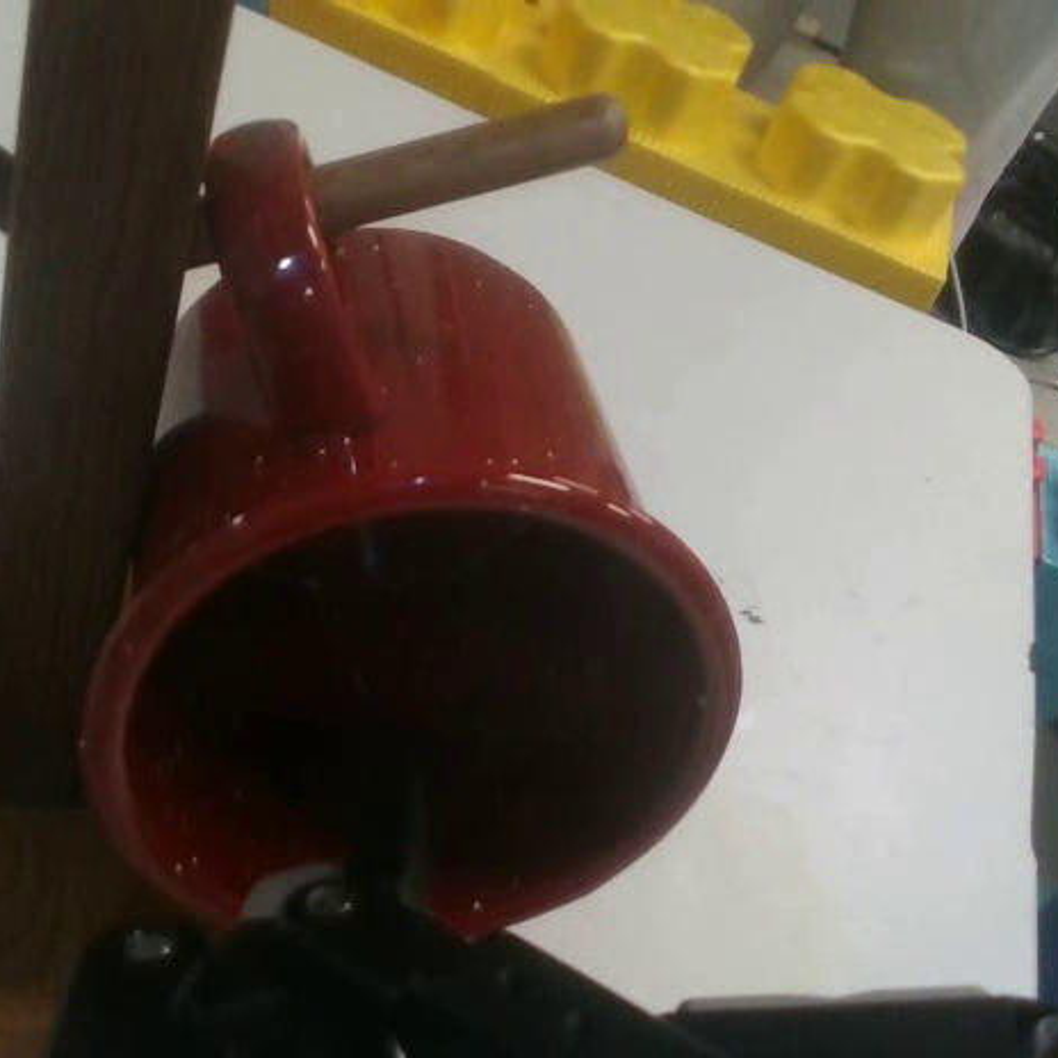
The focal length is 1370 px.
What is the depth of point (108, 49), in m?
0.163
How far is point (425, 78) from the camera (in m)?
0.853
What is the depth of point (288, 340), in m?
0.188
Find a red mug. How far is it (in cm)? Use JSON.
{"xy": [407, 571], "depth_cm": 27.1}
